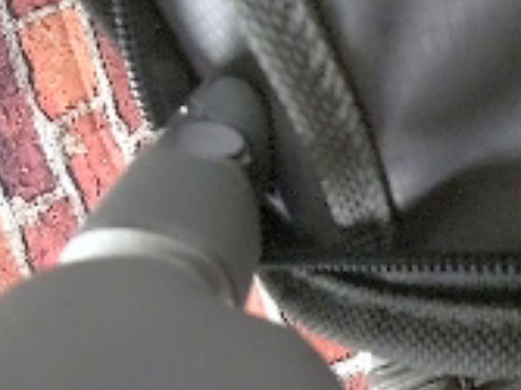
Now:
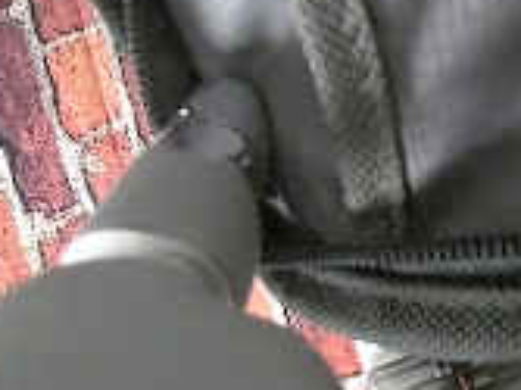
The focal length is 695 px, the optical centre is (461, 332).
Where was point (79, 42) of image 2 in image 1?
[52, 16]
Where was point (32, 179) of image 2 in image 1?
[11, 162]
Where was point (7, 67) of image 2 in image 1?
out of view
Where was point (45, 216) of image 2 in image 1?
[26, 201]
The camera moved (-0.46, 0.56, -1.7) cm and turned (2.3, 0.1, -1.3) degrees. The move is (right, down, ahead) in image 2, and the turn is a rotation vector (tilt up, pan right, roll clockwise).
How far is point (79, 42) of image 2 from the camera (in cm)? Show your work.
Same point in image 1: (52, 16)
Lens distortion: small, but non-square pixels can throw off triangulation
Estimated depth ≈ 62.9 cm
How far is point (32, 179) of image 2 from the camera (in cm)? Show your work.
Same point in image 1: (11, 162)
Lens distortion: small, but non-square pixels can throw off triangulation
Estimated depth ≈ 63.1 cm
